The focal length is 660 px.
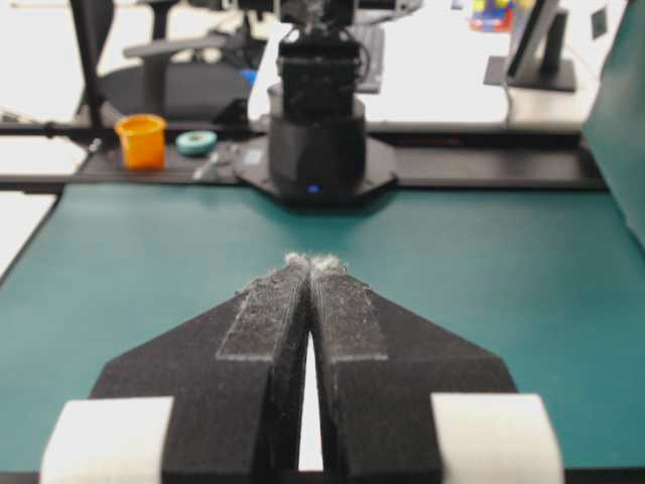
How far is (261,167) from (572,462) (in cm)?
52.6

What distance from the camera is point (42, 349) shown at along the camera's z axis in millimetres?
574

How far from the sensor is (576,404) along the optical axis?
20.71 inches

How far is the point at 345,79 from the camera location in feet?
2.336

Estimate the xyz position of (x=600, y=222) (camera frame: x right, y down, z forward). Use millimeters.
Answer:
(340, -35, 791)

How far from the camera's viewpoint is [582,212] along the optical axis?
2.669ft

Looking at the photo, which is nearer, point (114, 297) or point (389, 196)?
point (114, 297)

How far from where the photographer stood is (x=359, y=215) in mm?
795

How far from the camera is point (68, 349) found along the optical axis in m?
0.575

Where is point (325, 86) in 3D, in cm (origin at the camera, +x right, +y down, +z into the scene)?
(0.7, -18.1, 71.8)

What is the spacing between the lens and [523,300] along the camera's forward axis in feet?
2.123

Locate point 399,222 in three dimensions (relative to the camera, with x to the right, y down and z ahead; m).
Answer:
(0.097, -0.035, 0.782)

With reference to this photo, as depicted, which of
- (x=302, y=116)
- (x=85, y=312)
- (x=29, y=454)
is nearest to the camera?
(x=29, y=454)

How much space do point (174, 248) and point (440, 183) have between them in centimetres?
36.0

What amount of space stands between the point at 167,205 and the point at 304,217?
6.77 inches

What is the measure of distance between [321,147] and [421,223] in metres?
0.149

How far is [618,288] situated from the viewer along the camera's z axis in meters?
0.668

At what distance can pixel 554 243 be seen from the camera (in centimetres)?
74.4

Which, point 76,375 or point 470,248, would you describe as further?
point 470,248

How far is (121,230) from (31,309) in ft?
0.530

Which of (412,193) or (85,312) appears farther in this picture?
(412,193)

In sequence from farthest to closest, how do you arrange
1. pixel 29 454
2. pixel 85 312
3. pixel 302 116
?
pixel 302 116 > pixel 85 312 > pixel 29 454

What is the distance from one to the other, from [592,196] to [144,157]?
1.945ft
